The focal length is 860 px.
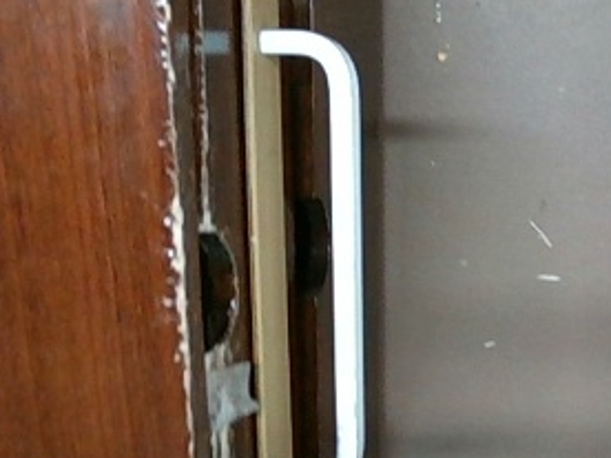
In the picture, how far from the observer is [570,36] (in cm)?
40.2

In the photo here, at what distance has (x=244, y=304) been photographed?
28.7cm

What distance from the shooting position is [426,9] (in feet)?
1.386

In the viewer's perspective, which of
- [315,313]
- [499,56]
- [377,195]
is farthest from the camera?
[377,195]

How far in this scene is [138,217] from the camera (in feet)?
0.828

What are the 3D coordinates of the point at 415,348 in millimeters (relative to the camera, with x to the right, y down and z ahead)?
(59, 64, 452)

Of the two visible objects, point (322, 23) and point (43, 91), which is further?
point (322, 23)

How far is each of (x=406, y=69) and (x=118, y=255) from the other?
0.221 m

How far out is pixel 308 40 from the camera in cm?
28.1

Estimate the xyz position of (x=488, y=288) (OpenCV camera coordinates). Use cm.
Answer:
(9.5, 3.1, 43.4)

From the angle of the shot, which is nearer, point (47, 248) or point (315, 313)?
point (47, 248)

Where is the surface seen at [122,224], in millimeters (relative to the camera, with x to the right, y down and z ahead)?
(-51, -1, 254)

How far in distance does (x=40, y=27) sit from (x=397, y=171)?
22.5 cm

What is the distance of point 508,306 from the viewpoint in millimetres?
433

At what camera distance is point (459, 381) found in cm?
44.7

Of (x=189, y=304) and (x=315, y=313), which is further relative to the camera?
(x=315, y=313)

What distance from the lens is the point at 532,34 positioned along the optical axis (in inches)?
16.04

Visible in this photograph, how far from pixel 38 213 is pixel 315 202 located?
0.105m

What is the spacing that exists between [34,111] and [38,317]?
61mm

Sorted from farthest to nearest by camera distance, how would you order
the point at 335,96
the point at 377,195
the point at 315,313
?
the point at 377,195
the point at 315,313
the point at 335,96

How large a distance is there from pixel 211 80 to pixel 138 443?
0.110 m

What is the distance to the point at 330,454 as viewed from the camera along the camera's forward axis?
1.113 ft

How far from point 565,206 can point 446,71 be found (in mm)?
90
